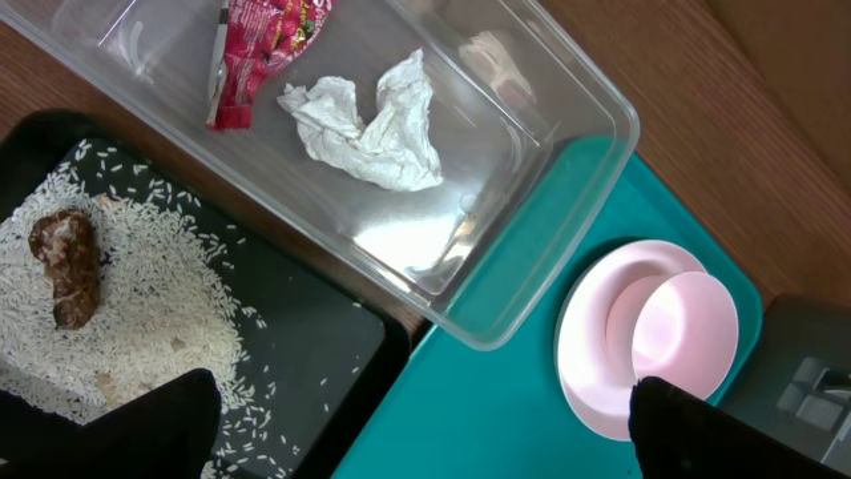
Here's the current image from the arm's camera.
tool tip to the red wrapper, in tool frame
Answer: 10.1cm left, 7.3cm up, 23.8cm forward.
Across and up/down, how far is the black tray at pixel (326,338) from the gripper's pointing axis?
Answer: 7.7cm left, 13.9cm down.
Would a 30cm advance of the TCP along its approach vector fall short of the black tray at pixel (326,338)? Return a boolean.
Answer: False
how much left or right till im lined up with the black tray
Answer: 7.7cm left.
